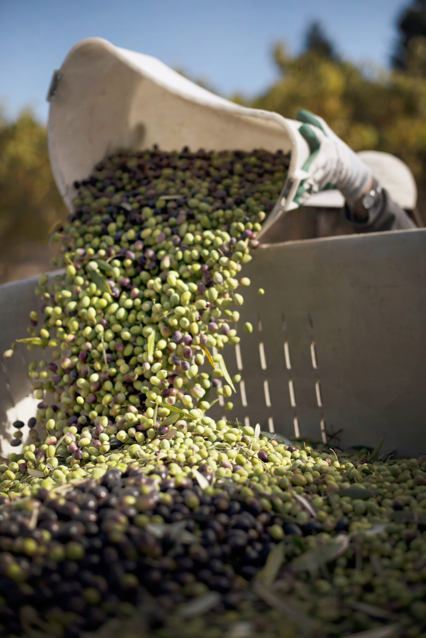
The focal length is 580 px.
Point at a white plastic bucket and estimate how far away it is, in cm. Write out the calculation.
Location: (151, 116)
Edges: (48, 97), (308, 147)
Size in the image = √((308 - 48)² + (147 - 97)²) = 265 px
Real size ≈ 40.9 cm
Distance from the camera = focal length × real size / size in the image = 580 × 40.9 / 265 = 89.5 cm
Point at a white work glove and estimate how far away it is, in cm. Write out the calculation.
Location: (329, 163)
Edges: (300, 110), (353, 202)
Size in the image = √((353 - 300)² + (202 - 110)²) = 106 px
Real size ≈ 15.2 cm
Distance from the camera = focal length × real size / size in the image = 580 × 15.2 / 106 = 83.2 cm
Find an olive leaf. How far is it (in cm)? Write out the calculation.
Location: (321, 555)
Edges: (291, 569), (349, 540)
Size in the image = √((349 - 291)² + (569 - 540)²) = 65 px
Real size ≈ 5.4 cm
Distance from the camera = focal length × real size / size in the image = 580 × 5.4 / 65 = 48.2 cm
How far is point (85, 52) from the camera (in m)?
0.809
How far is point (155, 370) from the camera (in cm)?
68.3
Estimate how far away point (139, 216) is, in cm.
77.4
